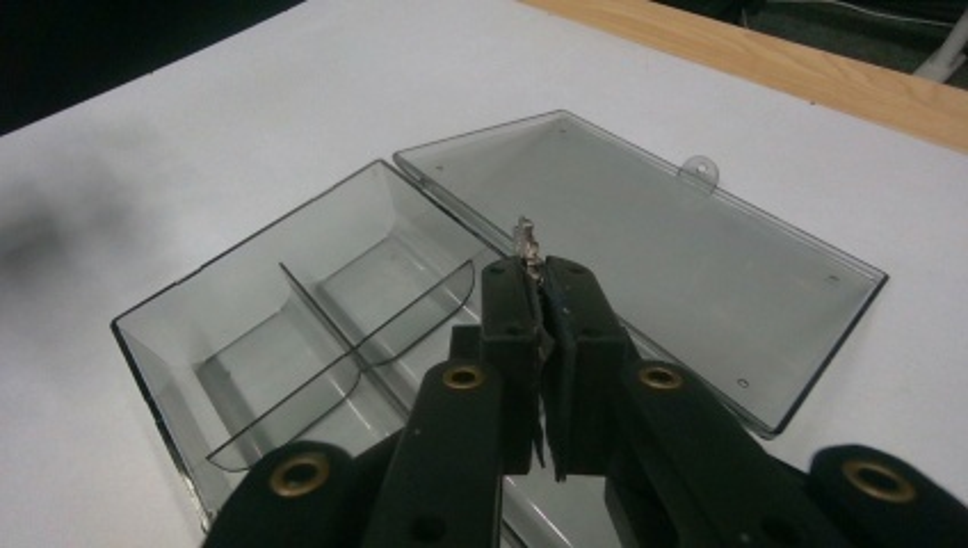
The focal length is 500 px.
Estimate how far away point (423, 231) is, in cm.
24.2
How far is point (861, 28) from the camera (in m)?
1.463
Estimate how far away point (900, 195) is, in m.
0.237
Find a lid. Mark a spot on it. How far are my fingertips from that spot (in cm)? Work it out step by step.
Where the fingertips would meet: pixel (522, 302), depth ≈ 11.2 cm
Lid: pixel (740, 297), depth ≈ 21.0 cm
Ahead = object depth − fingertip depth = 21.0 − 11.2 = 9.8 cm
Right of the fingertips ≈ 10.1 cm
Down from the fingertips ≈ 0.4 cm
Straight-line distance = √(ahead² + right² + down²) = √(9.8² + 10.1² + 0.4²) = 14.1 cm
